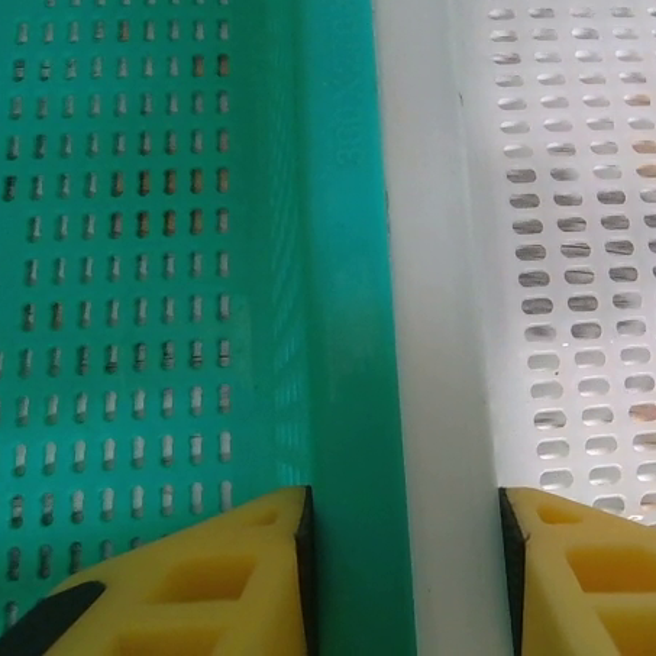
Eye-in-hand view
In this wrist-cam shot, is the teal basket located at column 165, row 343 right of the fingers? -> No
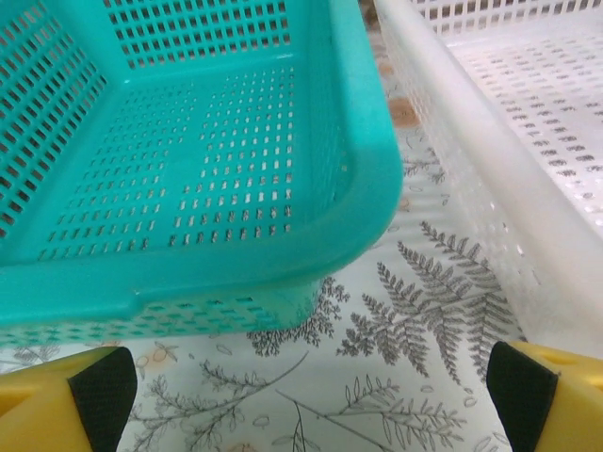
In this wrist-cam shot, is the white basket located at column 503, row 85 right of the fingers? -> Yes
